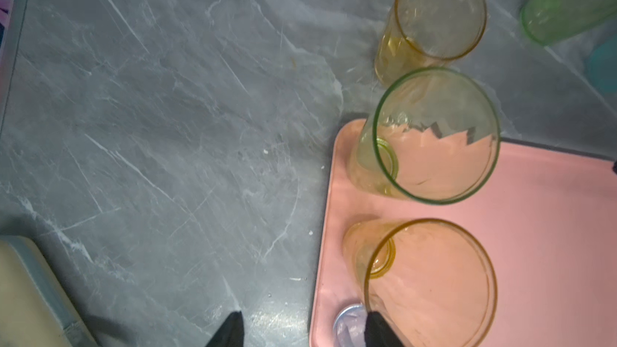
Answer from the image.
Is the gripper to the left of the salmon-pink tray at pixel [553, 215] in the image?
Answer: Yes
Forward distance along the gripper's axis, fingertips to the salmon-pink tray? Report lengths in centimetres.
Answer: ~19.2 centimetres
